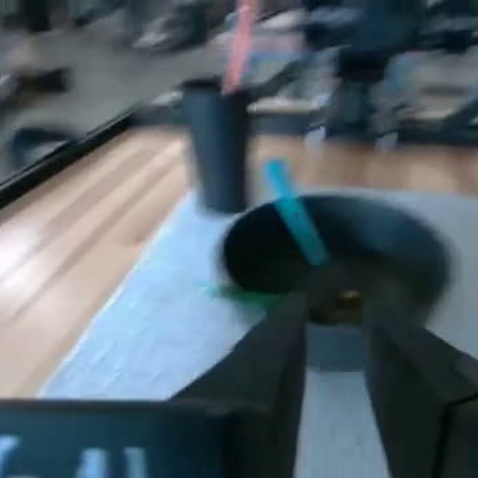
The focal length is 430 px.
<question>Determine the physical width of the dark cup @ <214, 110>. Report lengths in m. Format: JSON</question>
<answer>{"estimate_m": 0.051}</answer>
